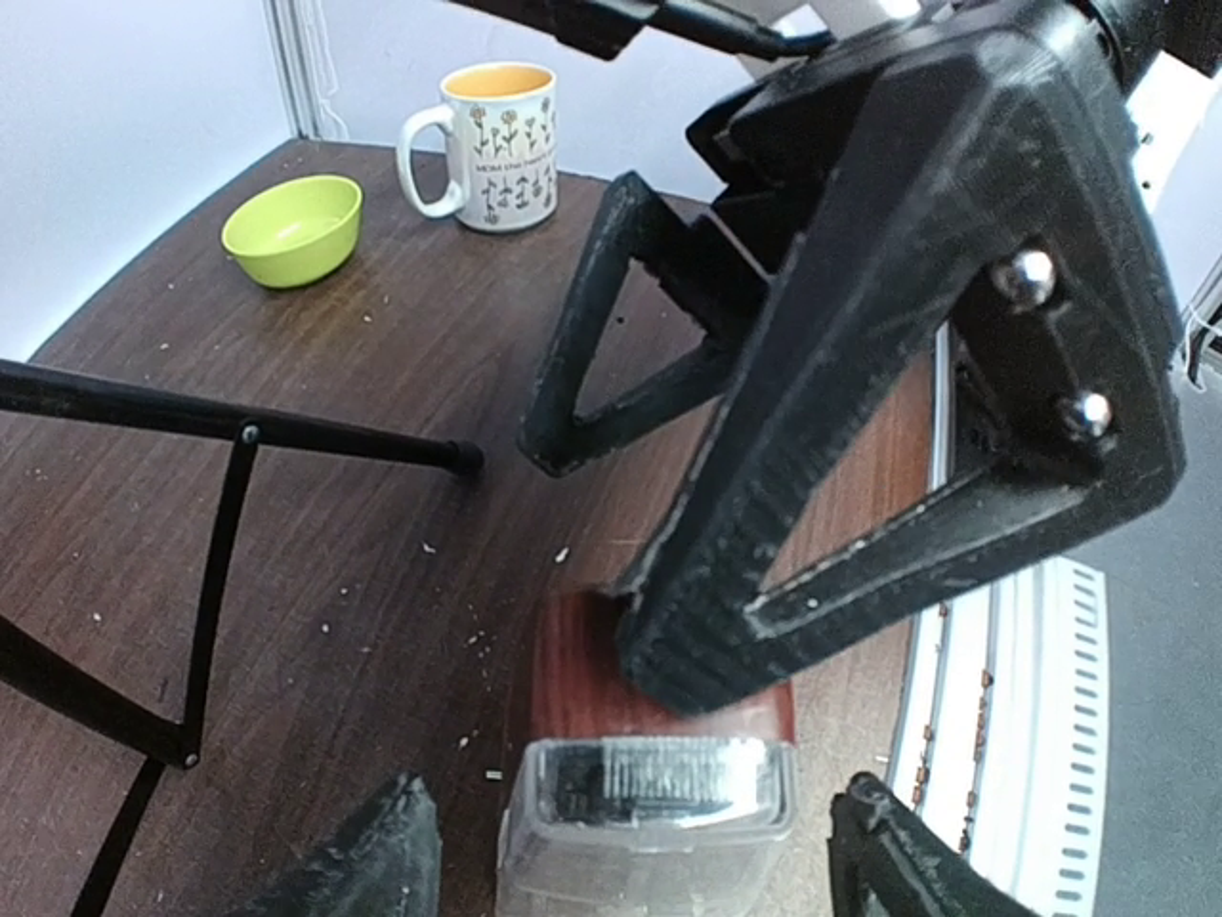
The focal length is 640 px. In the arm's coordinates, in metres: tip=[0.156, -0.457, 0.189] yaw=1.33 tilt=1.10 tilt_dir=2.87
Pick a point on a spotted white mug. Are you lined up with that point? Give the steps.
Spotted white mug: at (493, 115)
Going straight down, the gripper lands at: (633, 810)
Error right in the picture ≈ -0.095 m
Error up in the picture ≈ 0.429 m
Picture right, in the arm's axes = (cos(yaw), sin(yaw)) = (cos(1.33), sin(1.33)) = (0.238, 0.971)
Picture up, in the arm's axes = (-sin(yaw), cos(yaw)) = (-0.971, 0.238)
Move = error right * picture right + error up * picture up = -0.095 * (0.238, 0.971) + 0.429 * (-0.971, 0.238) = (-0.439, 0.010) m
New position = tip + move = (0.156, -0.457) + (-0.439, 0.010) = (-0.283, -0.447) m
Length of the move = sqrt((-0.439)^2 + 0.010^2) = 0.439 m
Lined up (within 0.02 m)? 0.439 >= 0.02, so no
